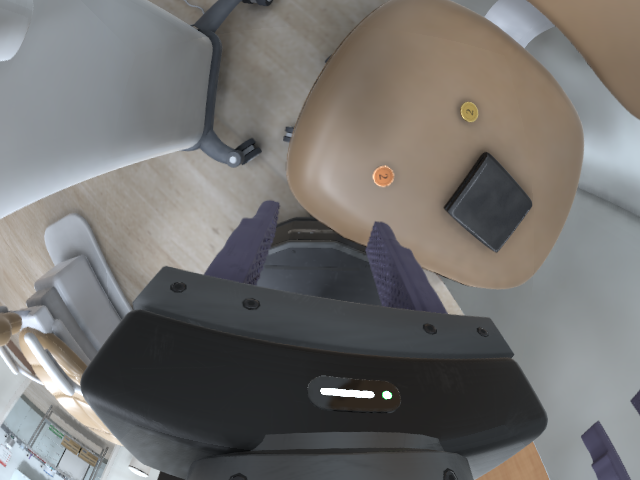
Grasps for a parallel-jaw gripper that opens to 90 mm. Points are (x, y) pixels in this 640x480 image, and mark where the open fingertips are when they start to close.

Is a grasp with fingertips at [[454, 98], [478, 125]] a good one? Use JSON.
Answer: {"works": true}

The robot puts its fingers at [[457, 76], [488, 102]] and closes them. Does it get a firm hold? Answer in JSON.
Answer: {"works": false, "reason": "misses"}

